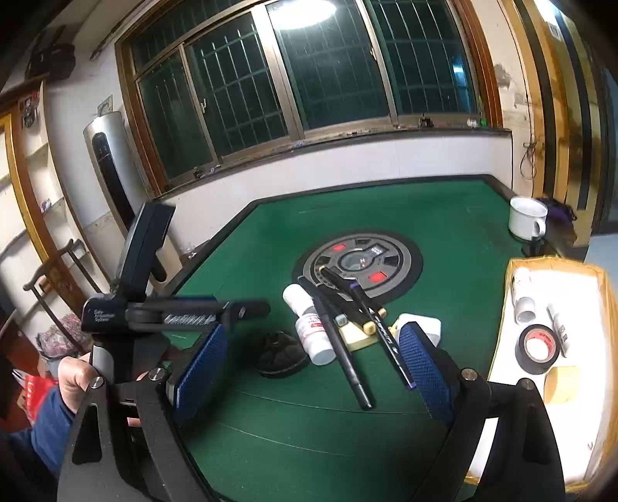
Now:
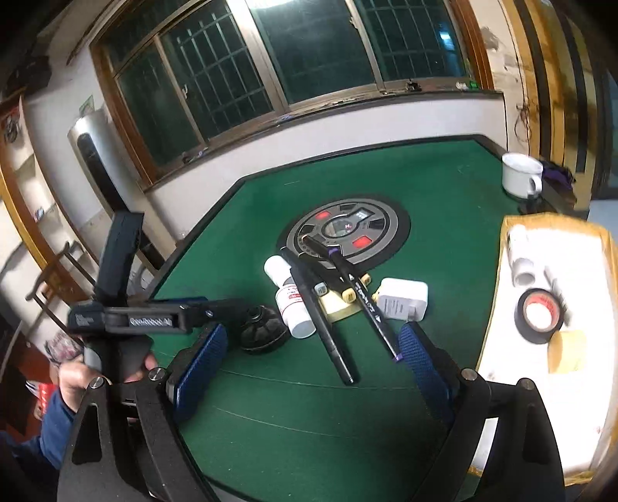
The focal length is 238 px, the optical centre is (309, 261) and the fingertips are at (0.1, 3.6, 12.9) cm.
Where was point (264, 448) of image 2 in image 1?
[280, 467]
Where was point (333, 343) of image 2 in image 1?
[353, 370]
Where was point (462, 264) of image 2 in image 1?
[470, 302]
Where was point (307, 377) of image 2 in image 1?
[325, 402]
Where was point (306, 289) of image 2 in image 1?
[328, 319]
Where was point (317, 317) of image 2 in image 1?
[338, 345]
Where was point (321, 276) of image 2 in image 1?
[341, 307]
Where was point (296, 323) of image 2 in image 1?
[317, 351]
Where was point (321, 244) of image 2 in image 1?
[338, 276]
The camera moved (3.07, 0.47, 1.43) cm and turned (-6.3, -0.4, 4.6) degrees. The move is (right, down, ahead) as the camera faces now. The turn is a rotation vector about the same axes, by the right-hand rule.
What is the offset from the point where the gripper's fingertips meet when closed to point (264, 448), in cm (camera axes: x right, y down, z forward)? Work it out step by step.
Match in image 1: (280, 467)
Lens distortion: too large to triangulate
Depth by eye ≈ 16.5 cm
Right of the camera ≈ -4.2 cm
Down from the camera ≈ 17.2 cm
Offset = (right, down, depth) - fingertips = (-4.2, 17.2, 16.5) - (0.1, 3.6, 12.9) = (-4.3, 13.6, 3.6) cm
Is that point where the fingertips would close? no
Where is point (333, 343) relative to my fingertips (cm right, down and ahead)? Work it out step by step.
Match in image 1: (353, 370)
Lens distortion: too large to triangulate
Depth by eye ≈ 20.9 cm
Right of the camera ≈ 2.2 cm
Down from the camera ≈ 7.6 cm
Offset = (right, down, depth) - fingertips = (2.2, 7.6, 20.9) - (0.1, 3.6, 12.9) = (2.1, 4.0, 8.0) cm
Is that point where the fingertips would close? no
